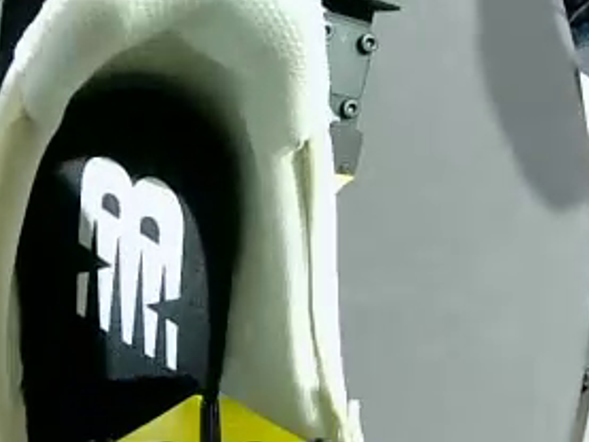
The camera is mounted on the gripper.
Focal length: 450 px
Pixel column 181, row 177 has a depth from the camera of 11.8 centimeters.
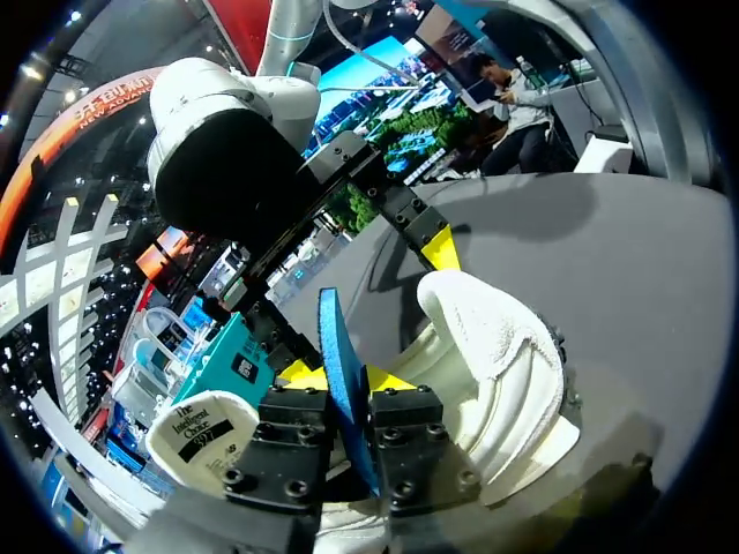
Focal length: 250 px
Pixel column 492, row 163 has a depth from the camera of 131.9 centimeters.
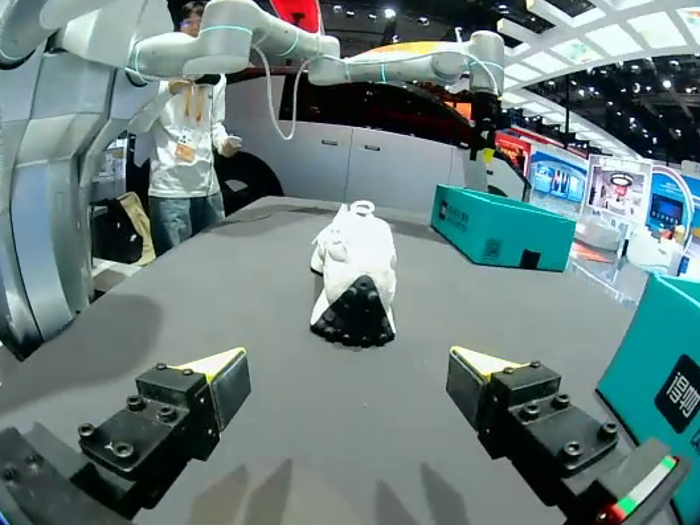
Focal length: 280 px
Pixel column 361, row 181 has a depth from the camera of 271.0 centimeters.
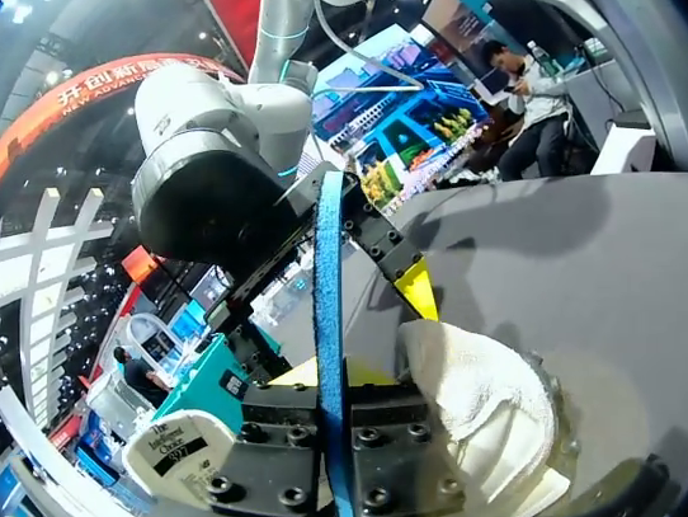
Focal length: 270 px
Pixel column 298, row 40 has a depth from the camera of 38.2 centimeters.
